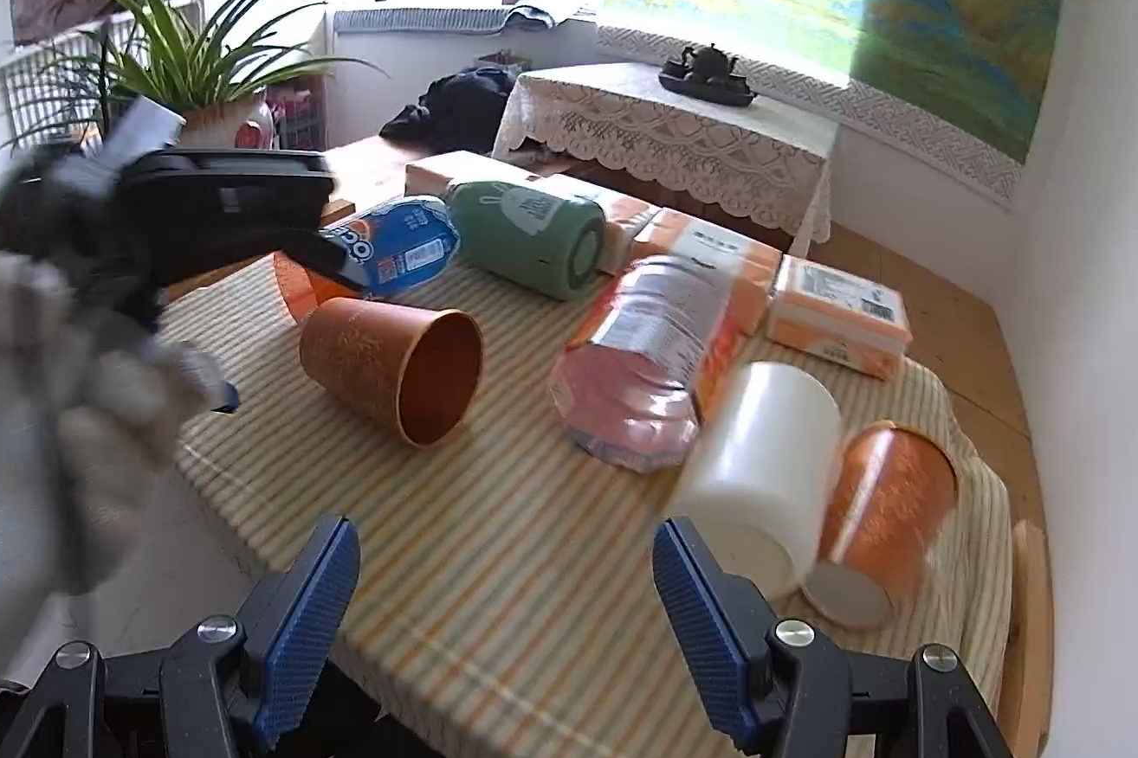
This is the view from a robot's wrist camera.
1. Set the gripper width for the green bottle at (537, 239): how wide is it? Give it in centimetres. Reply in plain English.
A grasp on the green bottle at (537, 239) requires a jaw opening of about 7 cm.
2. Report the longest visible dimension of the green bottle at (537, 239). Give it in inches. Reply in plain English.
Lengthwise, the green bottle at (537, 239) comes in at around 5 in.
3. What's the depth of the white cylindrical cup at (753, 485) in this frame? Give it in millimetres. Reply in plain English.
The white cylindrical cup at (753, 485) is at a depth of 189 mm.
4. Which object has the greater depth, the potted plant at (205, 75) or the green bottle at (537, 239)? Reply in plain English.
From the camera's viewpoint, the farther of the potted plant at (205, 75) and the green bottle at (537, 239) is the potted plant.
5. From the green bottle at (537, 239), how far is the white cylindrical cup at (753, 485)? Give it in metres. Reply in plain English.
Measured point to point, the green bottle at (537, 239) and the white cylindrical cup at (753, 485) are 0.23 m apart.
